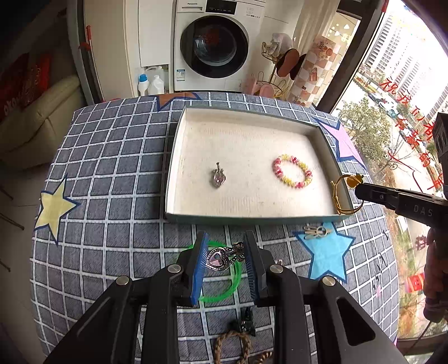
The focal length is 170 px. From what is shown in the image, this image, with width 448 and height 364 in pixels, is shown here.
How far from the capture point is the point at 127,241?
193mm

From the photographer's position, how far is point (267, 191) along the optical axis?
257 millimetres

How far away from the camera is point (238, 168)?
0.880 feet

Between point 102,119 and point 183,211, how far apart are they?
29.4 cm

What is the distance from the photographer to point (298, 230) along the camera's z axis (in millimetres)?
238

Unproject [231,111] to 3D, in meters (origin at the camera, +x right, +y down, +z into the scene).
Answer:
(0.010, -0.150, 0.298)

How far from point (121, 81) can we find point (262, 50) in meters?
0.990

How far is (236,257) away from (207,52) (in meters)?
1.264

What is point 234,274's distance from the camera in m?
0.196

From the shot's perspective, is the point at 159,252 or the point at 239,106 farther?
the point at 239,106

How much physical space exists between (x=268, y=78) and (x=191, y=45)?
69.9 centimetres

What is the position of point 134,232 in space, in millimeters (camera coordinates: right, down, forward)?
(-121, 54, 201)

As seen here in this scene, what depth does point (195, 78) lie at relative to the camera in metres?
1.132

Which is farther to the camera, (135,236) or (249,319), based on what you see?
(135,236)

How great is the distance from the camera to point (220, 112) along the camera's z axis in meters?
0.301

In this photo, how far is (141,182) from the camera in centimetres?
23.7

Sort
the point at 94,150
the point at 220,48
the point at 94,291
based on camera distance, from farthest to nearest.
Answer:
the point at 220,48, the point at 94,150, the point at 94,291
